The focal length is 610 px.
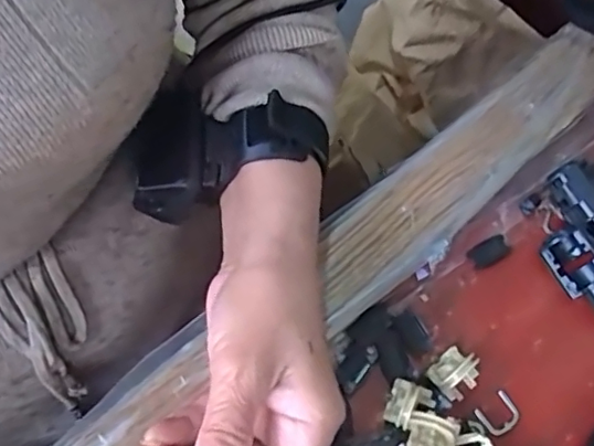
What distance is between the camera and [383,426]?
0.299 metres

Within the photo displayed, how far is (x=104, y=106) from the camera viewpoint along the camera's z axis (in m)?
0.234

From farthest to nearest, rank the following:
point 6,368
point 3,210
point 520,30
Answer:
point 520,30 > point 6,368 > point 3,210

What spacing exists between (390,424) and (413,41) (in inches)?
21.63

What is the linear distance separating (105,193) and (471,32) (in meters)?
0.501

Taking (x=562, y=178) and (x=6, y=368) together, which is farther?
(x=562, y=178)

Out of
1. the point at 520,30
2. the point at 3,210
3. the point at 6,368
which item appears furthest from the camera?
the point at 520,30

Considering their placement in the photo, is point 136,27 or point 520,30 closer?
point 136,27

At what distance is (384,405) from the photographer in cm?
30.3

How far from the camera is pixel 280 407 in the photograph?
241mm

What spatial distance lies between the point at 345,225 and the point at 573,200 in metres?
0.125

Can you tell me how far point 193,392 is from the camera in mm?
286

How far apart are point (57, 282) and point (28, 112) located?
0.355 ft

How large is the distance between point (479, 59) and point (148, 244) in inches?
20.47

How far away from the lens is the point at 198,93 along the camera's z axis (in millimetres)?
318

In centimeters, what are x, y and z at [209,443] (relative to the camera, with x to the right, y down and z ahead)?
(-3.3, 8.2, 22.9)

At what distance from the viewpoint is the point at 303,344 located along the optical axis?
9.40 inches

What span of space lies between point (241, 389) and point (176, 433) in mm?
45

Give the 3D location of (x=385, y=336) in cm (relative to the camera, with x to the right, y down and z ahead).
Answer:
(4.6, 5.8, 31.8)

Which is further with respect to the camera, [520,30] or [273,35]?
[520,30]

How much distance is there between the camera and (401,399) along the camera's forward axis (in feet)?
0.993

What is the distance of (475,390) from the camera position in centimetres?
30.9

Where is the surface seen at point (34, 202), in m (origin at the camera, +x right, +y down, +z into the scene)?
(-0.105, -0.008, 0.246)
